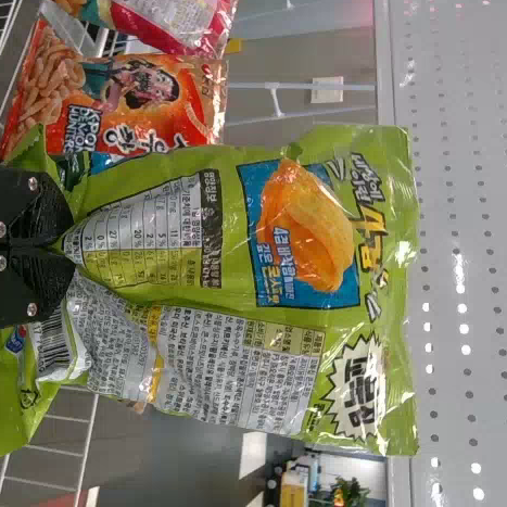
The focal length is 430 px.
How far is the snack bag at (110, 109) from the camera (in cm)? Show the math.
Actual size ≈ 20.5 cm
Edge pixels: (18, 88), (220, 135)
Size in pixels = √((220 - 18)² + (135 - 88)²) = 207 px
Depth = focal length · actual size / size in pixels = 430 · 20.5 / 207 = 42.6 cm
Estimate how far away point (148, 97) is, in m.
0.427
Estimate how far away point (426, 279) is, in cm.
34.8
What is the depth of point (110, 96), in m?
0.420
